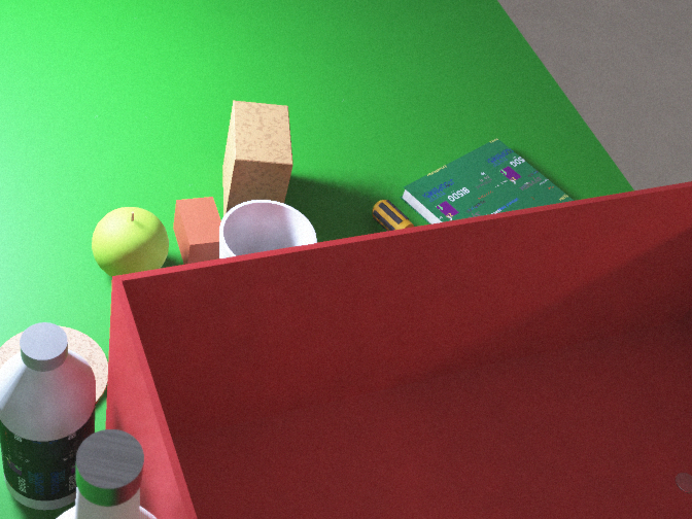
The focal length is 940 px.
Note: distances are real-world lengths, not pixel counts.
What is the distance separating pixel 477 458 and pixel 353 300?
208mm

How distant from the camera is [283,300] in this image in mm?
673

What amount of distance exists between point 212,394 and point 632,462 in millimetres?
386

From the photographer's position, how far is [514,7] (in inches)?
100.40

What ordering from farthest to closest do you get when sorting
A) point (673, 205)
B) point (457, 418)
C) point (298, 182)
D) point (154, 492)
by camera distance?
point (298, 182) > point (457, 418) > point (673, 205) > point (154, 492)

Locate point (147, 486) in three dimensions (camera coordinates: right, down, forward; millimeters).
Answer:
(-125, 143, 590)

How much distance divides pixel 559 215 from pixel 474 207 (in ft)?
0.92

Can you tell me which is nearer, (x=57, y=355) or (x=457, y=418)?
(x=57, y=355)

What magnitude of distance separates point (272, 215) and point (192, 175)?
0.587 ft

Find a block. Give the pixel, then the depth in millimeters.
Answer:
(197,229), 873 millimeters

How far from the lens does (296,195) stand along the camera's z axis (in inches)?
38.88

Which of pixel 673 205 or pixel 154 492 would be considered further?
pixel 673 205

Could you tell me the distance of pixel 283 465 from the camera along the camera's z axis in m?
0.77

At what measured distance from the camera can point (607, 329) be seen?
928 mm

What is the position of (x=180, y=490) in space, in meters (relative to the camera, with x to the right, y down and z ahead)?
(-0.089, 0.124, 0.503)

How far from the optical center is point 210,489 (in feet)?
2.44

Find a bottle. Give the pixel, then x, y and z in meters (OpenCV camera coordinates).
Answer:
(43, 417), at (-0.200, 0.105, 0.617)

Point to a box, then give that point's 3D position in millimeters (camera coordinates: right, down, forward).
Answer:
(256, 153), at (-84, -99, 881)

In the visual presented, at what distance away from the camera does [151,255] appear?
32.73 inches

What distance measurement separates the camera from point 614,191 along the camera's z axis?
1.10 m

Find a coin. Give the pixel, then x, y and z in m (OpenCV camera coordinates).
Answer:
[686,483], at (0.302, 0.199, 0.845)
